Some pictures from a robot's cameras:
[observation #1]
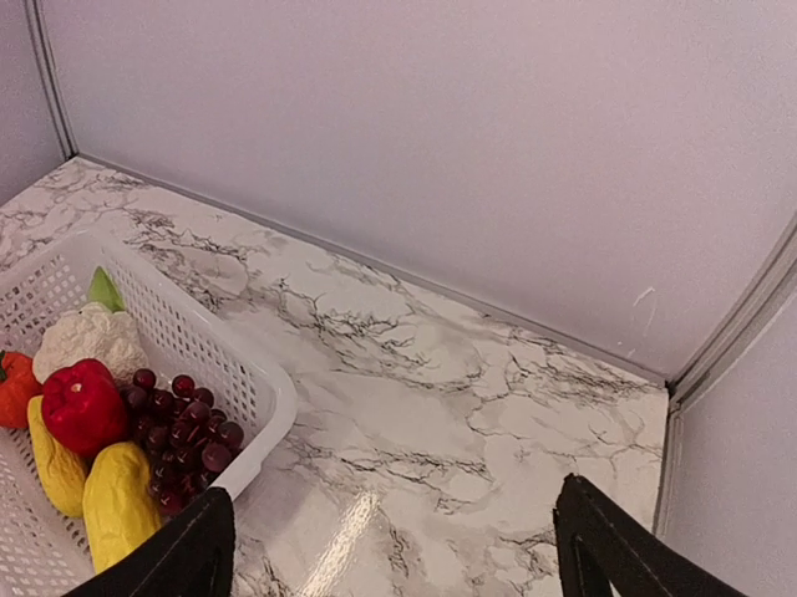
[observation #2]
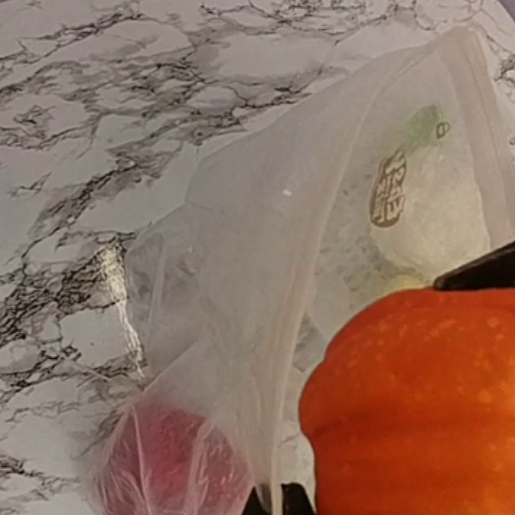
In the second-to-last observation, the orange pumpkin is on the left.
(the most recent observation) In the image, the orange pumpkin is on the right.
